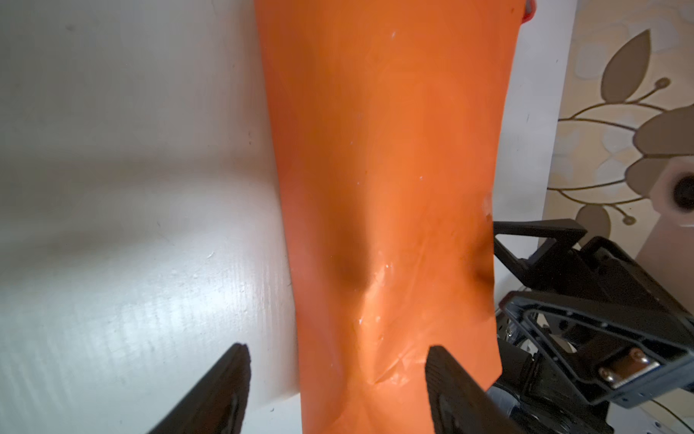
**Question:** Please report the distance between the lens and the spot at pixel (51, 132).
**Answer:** Approx. 9.7 centimeters.

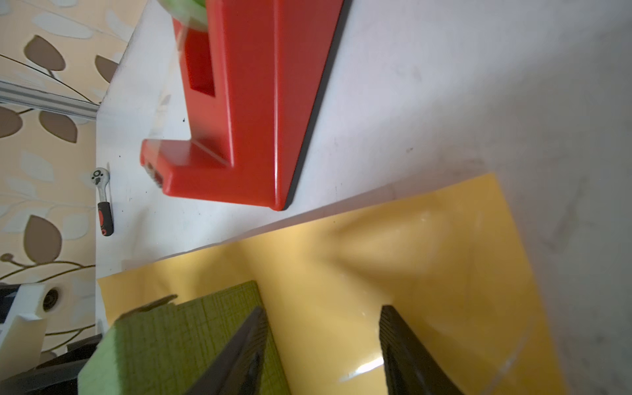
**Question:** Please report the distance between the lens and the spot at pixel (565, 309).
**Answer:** Approx. 6.9 centimeters.

